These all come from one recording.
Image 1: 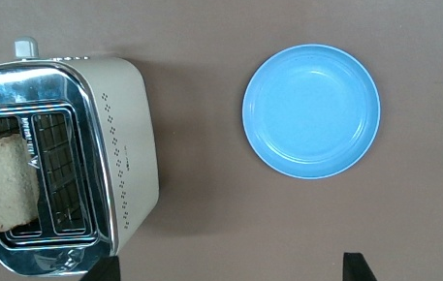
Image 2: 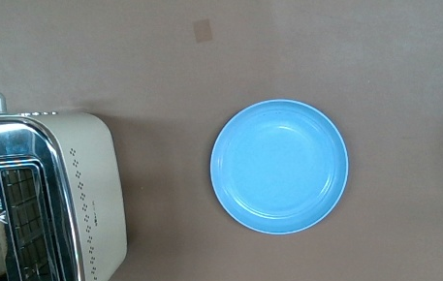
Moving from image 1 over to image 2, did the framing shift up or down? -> up
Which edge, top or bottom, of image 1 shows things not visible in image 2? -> bottom
